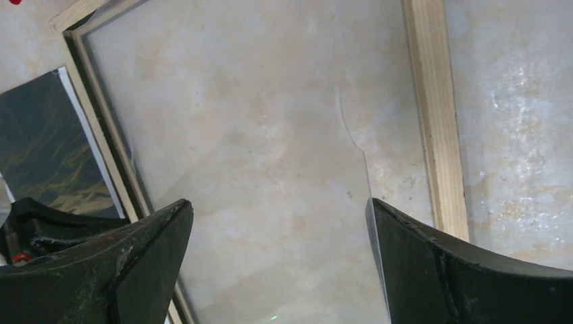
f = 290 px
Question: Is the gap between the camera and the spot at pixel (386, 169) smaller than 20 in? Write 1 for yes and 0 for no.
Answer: 1

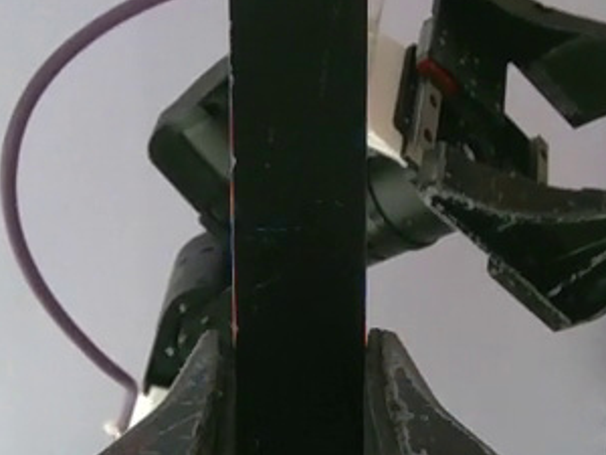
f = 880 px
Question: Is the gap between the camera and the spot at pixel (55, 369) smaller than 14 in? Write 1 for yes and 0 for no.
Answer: 0

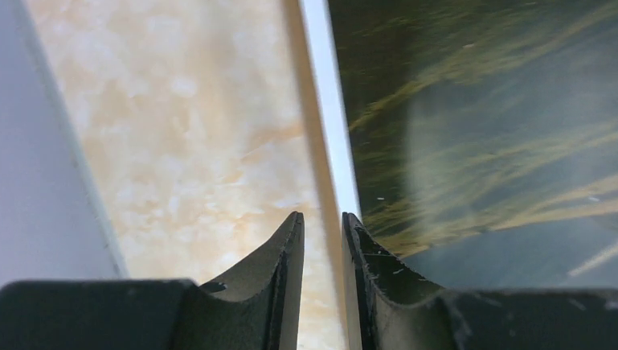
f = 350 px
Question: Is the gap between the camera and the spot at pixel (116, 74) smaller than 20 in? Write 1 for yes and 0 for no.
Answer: 1

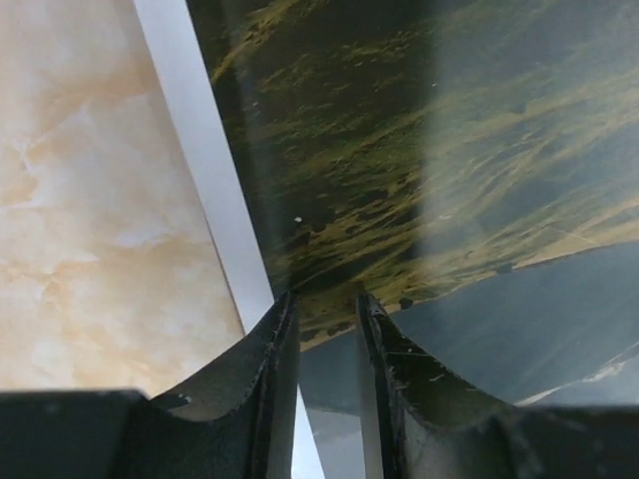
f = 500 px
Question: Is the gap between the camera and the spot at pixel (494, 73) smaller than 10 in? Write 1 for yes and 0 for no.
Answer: 1

